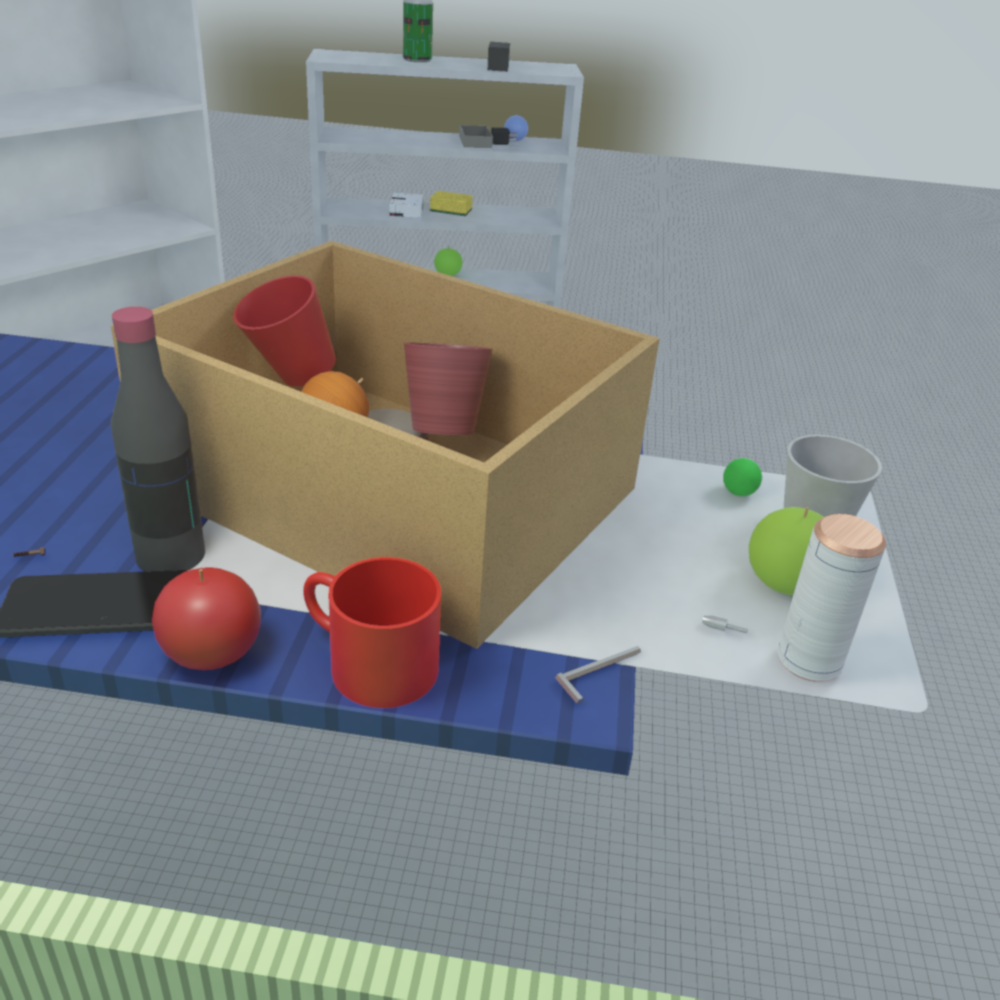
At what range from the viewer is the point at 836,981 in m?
1.336

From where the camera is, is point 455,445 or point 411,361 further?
point 455,445

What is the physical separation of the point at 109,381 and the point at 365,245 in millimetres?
2629

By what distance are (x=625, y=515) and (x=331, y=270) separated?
42.9cm

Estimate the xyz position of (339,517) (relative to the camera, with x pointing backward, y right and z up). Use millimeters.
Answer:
(-811, -134, -15)

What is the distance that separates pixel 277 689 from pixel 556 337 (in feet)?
1.447

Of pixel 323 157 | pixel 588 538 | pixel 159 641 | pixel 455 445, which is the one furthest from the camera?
pixel 323 157

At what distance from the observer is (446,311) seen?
3.358 feet

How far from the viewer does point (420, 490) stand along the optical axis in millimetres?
744

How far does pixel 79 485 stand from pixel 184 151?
39.47 inches

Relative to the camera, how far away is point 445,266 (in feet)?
7.953

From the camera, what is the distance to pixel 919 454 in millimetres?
2574

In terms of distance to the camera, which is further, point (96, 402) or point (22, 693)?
point (22, 693)

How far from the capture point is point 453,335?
103.3 centimetres

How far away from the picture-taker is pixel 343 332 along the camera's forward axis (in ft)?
3.669

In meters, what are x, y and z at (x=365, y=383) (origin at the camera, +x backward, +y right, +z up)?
(-1.136, -0.158, 0.137)

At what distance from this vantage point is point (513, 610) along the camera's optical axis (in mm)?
833
